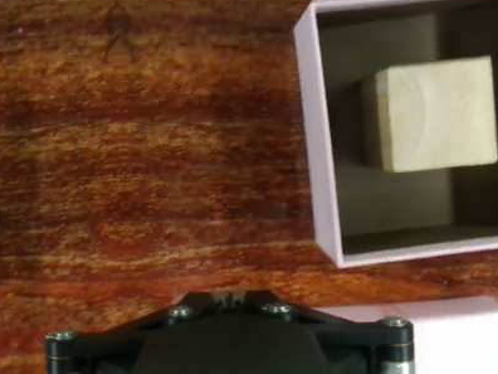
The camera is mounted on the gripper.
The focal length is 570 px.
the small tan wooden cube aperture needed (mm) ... 65
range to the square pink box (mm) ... 344
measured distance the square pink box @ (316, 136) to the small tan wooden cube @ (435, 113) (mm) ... 69
